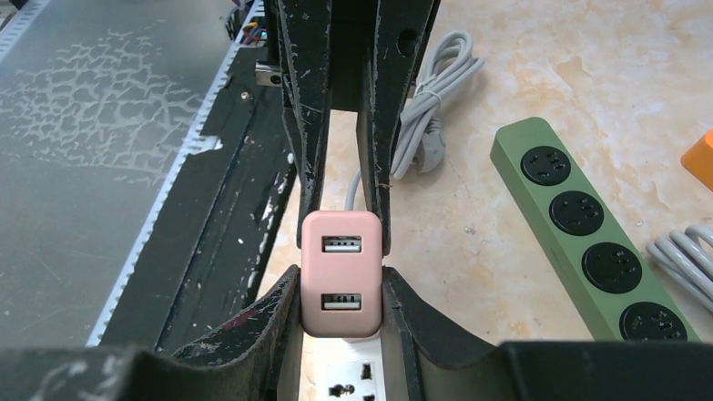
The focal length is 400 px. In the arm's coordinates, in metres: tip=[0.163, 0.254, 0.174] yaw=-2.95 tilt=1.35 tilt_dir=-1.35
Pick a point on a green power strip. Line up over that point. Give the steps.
Green power strip: pixel (626, 307)
Where the gripper would land: (346, 275)
Offset right in the picture ≈ 0.162 m
Offset up in the picture ≈ 0.015 m (measured parallel to the ground, though from here the point appears below the landing spot)
Picture right, in the arm's axes = (cos(yaw), sin(yaw)) = (cos(-2.95), sin(-2.95)) = (-0.982, -0.190)
Picture up, in the arm's axes = (-sin(yaw), cos(yaw)) = (0.190, -0.982)
Move = offset right * picture right + offset up * picture up = 0.162 * (-0.982, -0.190) + 0.015 * (0.190, -0.982) = (-0.156, -0.046) m
Goal = tip + move = (0.163, 0.254) + (-0.156, -0.046) = (0.007, 0.208) m
Length of the move = sqrt((-0.156)^2 + (-0.046)^2) = 0.163 m
Lined up before moving (within 0.02 m)? 0.163 >= 0.02, so no
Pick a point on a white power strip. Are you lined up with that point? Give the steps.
White power strip: pixel (347, 360)
Where the gripper would land: (346, 275)
Offset right in the picture ≈ -0.021 m
Offset up in the picture ≈ -0.012 m
Picture right, in the arm's axes = (cos(yaw), sin(yaw)) = (cos(-2.95), sin(-2.95)) = (-0.982, -0.190)
Picture up, in the arm's axes = (-sin(yaw), cos(yaw)) = (0.190, -0.982)
Move = offset right * picture right + offset up * picture up = -0.021 * (-0.982, -0.190) + (-0.012) * (0.190, -0.982) = (0.018, 0.016) m
Goal = tip + move = (0.163, 0.254) + (0.018, 0.016) = (0.181, 0.270) m
Length of the move = sqrt(0.018^2 + 0.016^2) = 0.024 m
Lined up (within 0.02 m)? 0.024 >= 0.02, so no
